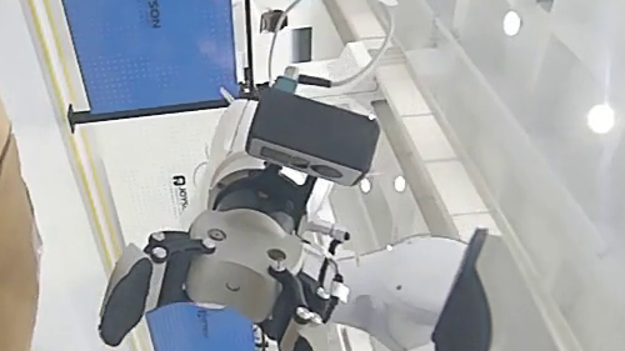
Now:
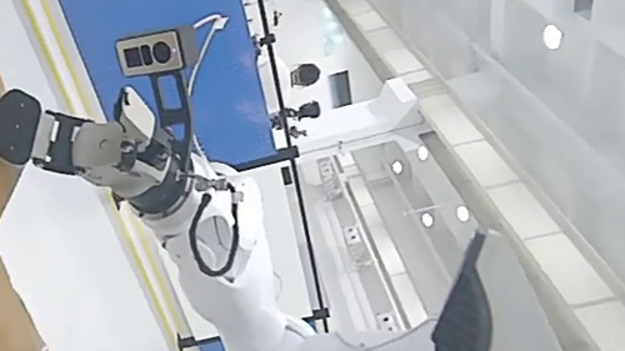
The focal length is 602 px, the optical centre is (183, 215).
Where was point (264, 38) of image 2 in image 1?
out of view
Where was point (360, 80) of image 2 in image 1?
[323, 38]
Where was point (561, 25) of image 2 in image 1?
[522, 13]
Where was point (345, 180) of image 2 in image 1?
hidden
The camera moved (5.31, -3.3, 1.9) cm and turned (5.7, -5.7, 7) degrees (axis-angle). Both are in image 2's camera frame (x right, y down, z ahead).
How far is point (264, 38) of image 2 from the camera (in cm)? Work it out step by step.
In image 1: out of view, so can't triangulate
Depth by eye ~ 319.7 cm
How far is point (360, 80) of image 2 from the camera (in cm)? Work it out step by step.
In image 1: (323, 38)
Lens distortion: small
With the camera's turn undone = (323, 38) rotated by (-5.7, 5.7, -7) degrees = (364, 78)
Shift in x = 364 - 360 = 4 px, too small to triangulate
Depth by eye ~ 678.1 cm
